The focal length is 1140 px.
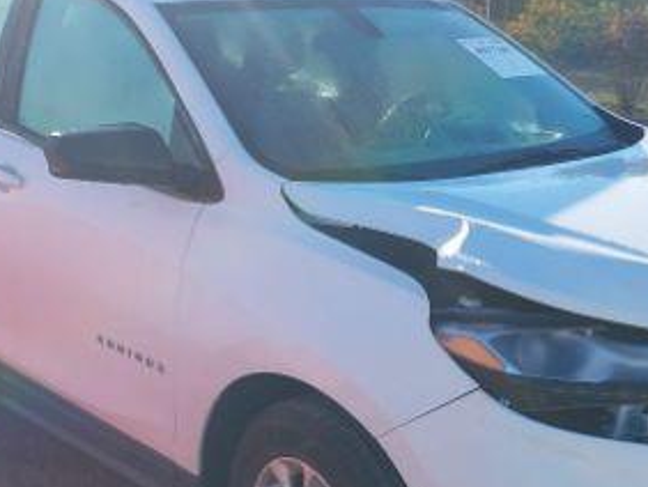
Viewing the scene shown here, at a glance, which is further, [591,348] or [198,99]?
[198,99]

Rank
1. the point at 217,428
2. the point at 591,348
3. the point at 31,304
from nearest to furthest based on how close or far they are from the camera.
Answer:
1. the point at 591,348
2. the point at 217,428
3. the point at 31,304

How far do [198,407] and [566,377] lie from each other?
1.09m

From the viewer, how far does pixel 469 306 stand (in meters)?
2.46

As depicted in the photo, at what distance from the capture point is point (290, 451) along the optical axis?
8.95 ft

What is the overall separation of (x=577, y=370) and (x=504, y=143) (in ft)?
4.13

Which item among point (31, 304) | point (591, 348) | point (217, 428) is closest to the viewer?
point (591, 348)

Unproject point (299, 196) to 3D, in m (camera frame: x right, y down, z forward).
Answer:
(-0.06, -0.12, 2.86)

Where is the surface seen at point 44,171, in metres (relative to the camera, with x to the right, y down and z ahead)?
(-0.85, -0.22, 3.58)

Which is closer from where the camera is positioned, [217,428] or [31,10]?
[217,428]

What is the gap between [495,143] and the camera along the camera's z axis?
3454mm

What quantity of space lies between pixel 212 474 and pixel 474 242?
103cm

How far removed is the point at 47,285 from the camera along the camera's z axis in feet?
11.7

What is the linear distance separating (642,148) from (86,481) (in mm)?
2281

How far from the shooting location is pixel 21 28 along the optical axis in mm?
3898

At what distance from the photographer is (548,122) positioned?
12.1 ft

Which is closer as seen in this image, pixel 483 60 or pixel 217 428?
pixel 217 428

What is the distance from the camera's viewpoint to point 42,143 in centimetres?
366

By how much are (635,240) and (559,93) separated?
144 centimetres

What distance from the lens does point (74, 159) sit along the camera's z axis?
3.03m

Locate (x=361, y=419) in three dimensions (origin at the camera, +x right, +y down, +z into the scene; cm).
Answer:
(8, 39, 251)

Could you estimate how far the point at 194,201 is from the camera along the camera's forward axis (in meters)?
3.06

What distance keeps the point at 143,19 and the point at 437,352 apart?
5.04 feet
